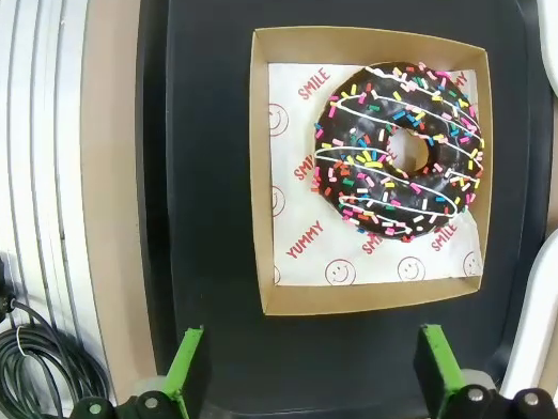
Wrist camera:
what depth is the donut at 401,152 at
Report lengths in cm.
Around 20.5 cm

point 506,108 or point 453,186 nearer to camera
Point 453,186

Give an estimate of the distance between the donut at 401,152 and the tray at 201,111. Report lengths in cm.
Around 11.5 cm

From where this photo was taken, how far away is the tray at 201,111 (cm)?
Around 21.2 cm

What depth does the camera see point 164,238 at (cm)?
Around 22.0 cm

